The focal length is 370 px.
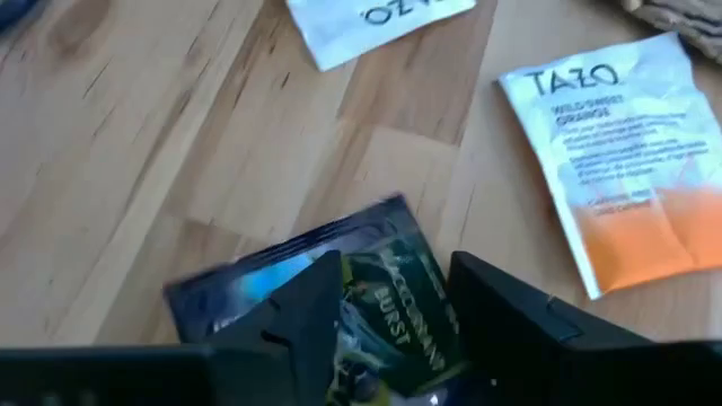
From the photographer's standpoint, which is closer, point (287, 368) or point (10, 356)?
point (10, 356)

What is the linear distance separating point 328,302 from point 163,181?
7.1cm

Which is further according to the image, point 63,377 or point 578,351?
point 578,351

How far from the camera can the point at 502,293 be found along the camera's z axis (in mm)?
77

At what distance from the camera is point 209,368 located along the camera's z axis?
0.112 ft

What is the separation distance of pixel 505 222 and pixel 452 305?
3.0 cm

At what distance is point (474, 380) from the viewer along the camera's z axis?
9.6 cm

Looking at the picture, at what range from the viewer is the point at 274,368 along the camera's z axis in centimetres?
5.0

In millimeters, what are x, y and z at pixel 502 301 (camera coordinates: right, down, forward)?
(28, 20, 75)

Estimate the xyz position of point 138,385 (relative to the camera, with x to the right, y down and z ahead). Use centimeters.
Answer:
(-2.2, 1.7, 3.5)

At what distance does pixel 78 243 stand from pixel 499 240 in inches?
5.04

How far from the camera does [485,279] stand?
3.35 inches

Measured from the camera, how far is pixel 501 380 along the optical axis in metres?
0.078

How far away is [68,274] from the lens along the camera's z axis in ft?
0.360

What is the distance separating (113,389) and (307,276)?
0.167 feet

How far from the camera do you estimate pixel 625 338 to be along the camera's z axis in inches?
2.38
